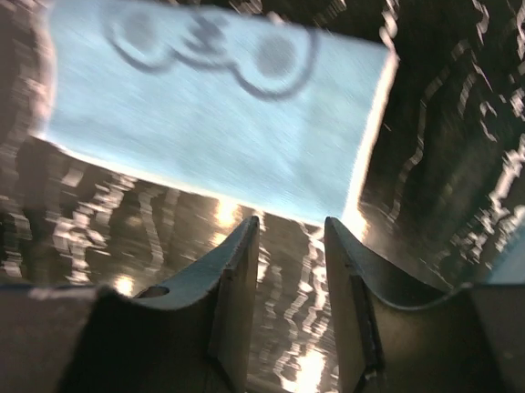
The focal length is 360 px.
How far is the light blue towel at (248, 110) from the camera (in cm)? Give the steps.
Actual size ≈ 25.5 cm
Opposite edges: (53, 63), (374, 141)
Size in the image = √((374 − 53)² + (141 − 63)²) = 330 px
Distance from the camera = focal length × actual size / size in the image = 360 × 25.5 / 330 = 27.8 cm
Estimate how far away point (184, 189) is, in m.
0.282
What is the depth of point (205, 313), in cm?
6.1
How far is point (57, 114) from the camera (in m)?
0.287
